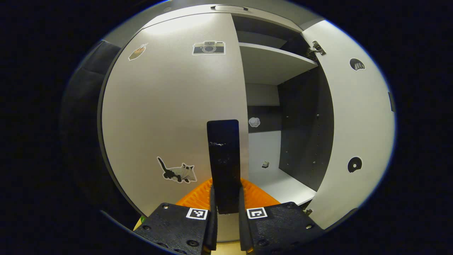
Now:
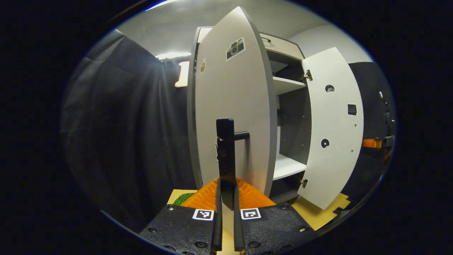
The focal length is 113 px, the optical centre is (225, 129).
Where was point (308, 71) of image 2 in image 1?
[314, 42]
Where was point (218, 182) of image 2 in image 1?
on the gripper
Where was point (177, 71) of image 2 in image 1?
hidden
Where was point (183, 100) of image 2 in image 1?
hidden
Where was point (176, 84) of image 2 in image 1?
hidden
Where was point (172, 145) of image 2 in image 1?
hidden
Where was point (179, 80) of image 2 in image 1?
hidden
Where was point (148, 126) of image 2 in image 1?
hidden
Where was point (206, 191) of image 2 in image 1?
on the gripper
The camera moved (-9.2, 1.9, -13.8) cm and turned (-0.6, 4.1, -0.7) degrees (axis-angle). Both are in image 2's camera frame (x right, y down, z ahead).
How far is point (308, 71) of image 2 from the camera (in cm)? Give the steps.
Match in image 1: (314, 42)
Lens distortion: too large to triangulate
Estimated depth ≈ 24.8 cm
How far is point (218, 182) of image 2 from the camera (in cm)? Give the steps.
Match in image 1: it moves with the camera, so can't triangulate
Estimated depth ≈ 11.4 cm
